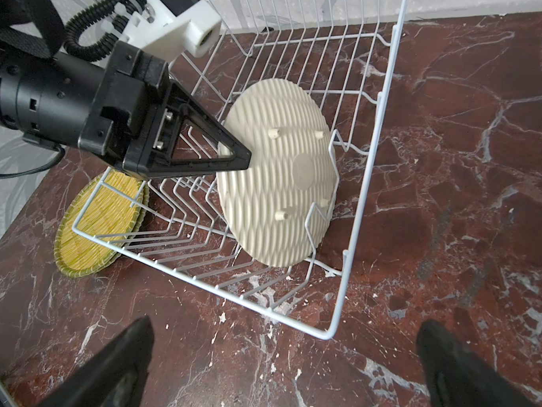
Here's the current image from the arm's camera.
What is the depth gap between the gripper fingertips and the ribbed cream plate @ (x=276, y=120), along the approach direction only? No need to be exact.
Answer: 7 in
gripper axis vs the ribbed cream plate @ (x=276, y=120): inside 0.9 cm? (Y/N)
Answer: N
